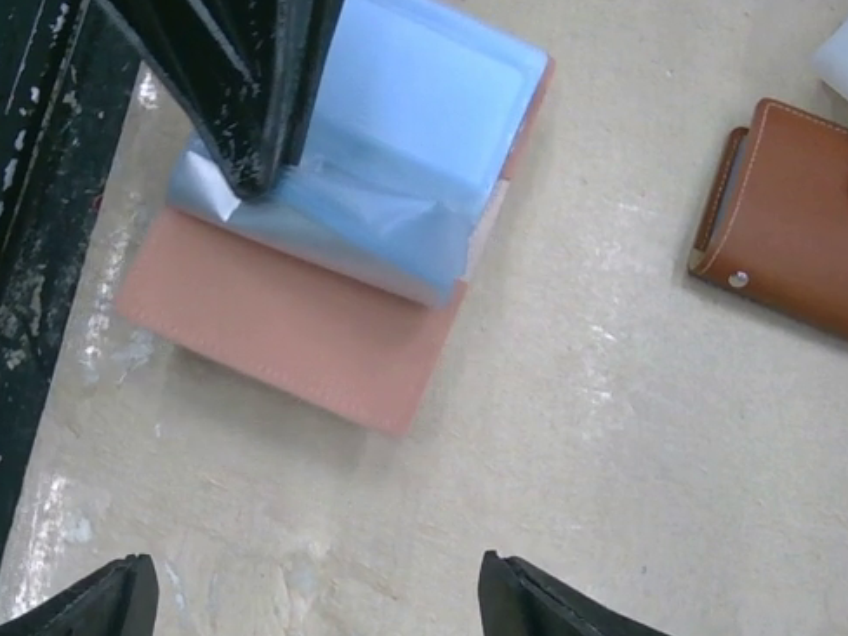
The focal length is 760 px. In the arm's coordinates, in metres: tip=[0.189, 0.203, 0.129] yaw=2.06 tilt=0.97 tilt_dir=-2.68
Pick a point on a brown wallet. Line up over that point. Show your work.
Brown wallet: at (843, 235)
Where the gripper would land: (302, 592)
Gap right in the picture ≈ 0.202 m
Gap up in the picture ≈ 0.129 m
Picture right, in the arm's axes = (cos(yaw), sin(yaw)) = (cos(2.06), sin(2.06)) = (-0.470, 0.883)
Picture up, in the arm's axes = (-sin(yaw), cos(yaw)) = (-0.883, -0.470)
Move = gap right * picture right + gap up * picture up = 0.202 * (-0.470, 0.883) + 0.129 * (-0.883, -0.470) = (-0.209, 0.118) m
New position = tip + move = (0.189, 0.203) + (-0.209, 0.118) = (-0.020, 0.321) m
Length of the move = sqrt((-0.209)^2 + 0.118^2) = 0.240 m
Lined up before moving (within 0.02 m)? 0.240 >= 0.02, so no
